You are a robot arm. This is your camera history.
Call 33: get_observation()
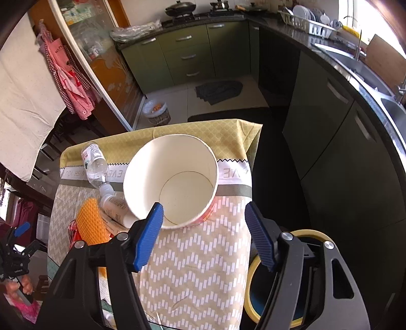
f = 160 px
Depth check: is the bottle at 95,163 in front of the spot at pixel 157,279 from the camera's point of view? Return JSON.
{"result": false}
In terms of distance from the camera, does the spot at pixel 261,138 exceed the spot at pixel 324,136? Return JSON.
{"result": true}
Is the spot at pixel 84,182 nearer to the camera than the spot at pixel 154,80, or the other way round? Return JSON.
{"result": "spot at pixel 84,182"}
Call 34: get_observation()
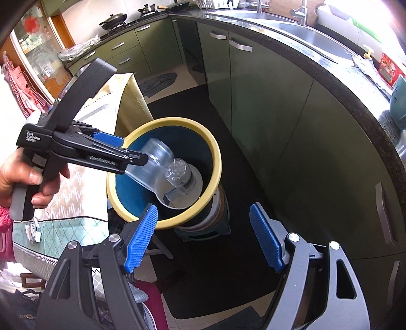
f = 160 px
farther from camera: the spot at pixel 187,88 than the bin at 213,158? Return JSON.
{"result": true}
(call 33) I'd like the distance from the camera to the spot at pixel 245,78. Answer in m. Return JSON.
{"result_m": 1.506}
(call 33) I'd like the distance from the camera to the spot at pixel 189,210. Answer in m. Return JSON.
{"result_m": 0.272}
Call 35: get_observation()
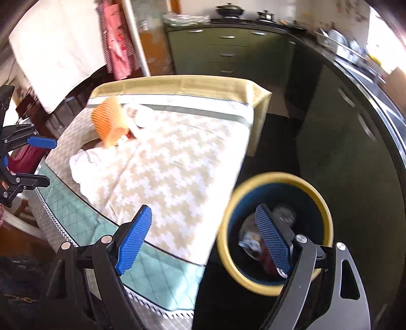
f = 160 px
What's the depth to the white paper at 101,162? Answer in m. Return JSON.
{"result_m": 0.250}
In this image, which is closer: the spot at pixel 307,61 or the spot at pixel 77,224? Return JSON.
{"result": "spot at pixel 77,224"}
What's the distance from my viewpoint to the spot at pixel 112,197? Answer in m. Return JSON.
{"result_m": 0.242}
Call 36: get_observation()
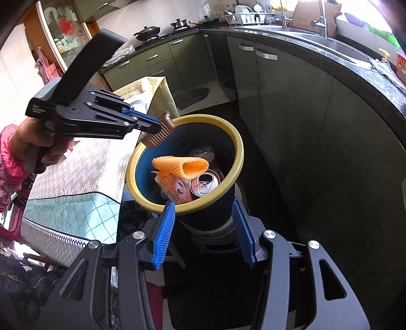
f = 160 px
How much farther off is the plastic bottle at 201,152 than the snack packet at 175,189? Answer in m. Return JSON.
{"result_m": 0.067}
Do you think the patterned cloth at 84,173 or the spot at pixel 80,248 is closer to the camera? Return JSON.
{"result": "spot at pixel 80,248"}
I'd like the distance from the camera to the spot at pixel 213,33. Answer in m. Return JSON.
{"result_m": 0.889}
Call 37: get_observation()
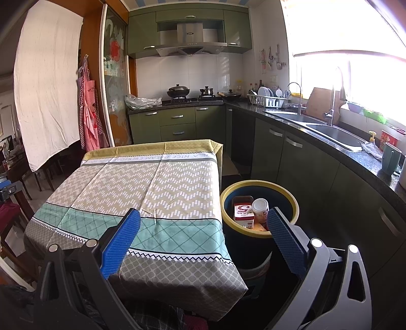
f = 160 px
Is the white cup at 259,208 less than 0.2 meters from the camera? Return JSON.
{"result": false}
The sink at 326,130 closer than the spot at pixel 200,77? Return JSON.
{"result": true}
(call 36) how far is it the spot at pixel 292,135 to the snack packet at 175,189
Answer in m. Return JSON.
{"result_m": 0.438}
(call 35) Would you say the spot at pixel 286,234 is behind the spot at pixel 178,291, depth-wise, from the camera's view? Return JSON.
{"result": false}
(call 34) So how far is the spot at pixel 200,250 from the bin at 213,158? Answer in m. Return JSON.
{"result_m": 0.664}
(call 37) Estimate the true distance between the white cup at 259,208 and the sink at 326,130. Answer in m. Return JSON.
{"result_m": 0.821}
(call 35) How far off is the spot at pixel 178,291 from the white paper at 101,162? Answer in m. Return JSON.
{"result_m": 0.251}
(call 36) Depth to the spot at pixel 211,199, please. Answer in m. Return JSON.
{"result_m": 0.212}
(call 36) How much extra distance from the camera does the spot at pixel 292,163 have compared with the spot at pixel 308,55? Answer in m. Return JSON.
{"result_m": 0.321}
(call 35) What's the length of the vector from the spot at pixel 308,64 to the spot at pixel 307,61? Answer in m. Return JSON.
{"result_m": 0.025}
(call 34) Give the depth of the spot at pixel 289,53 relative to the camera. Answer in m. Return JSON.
{"result_m": 0.231}
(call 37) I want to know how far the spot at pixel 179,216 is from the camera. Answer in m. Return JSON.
{"result_m": 0.318}
